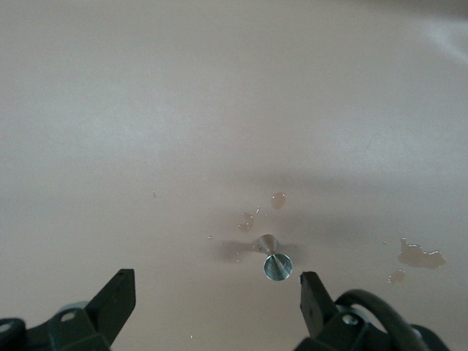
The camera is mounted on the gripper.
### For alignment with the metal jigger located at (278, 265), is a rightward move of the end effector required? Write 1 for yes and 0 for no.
1

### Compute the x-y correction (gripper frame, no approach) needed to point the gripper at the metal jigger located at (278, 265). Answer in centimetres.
8.2 centimetres right; 11.2 centimetres down.

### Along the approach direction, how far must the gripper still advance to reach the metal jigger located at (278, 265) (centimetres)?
Around 30.8 centimetres.

